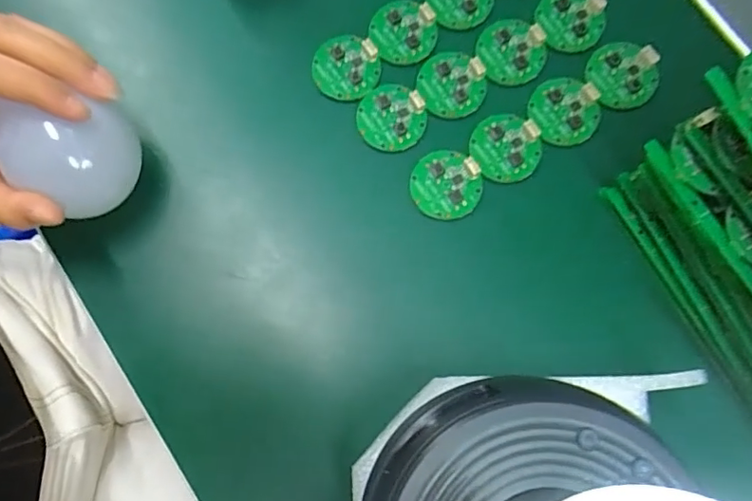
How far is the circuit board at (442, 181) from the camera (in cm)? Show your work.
Endpoints: (409, 185), (483, 185)
Physical size: about 3.7 cm
Apparent size = 483 - 409 = 74 px
Focal length: about 540 px
Depth = focal length * physical size / apparent size = 540 * 3.7 / 74 = 27.0 cm
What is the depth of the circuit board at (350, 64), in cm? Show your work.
Endpoints: (311, 68), (381, 68)
Physical size: about 3.6 cm
Apparent size = 381 - 311 = 70 px
Depth = focal length * physical size / apparent size = 540 * 3.6 / 70 = 27.8 cm
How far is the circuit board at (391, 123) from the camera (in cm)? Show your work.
Endpoints: (355, 118), (427, 118)
Physical size: about 3.7 cm
Apparent size = 427 - 355 = 72 px
Depth = focal length * physical size / apparent size = 540 * 3.7 / 72 = 27.8 cm
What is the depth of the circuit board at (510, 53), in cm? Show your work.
Endpoints: (475, 53), (546, 53)
Physical size: about 3.7 cm
Apparent size = 546 - 475 = 71 px
Depth = focal length * physical size / apparent size = 540 * 3.7 / 71 = 28.1 cm
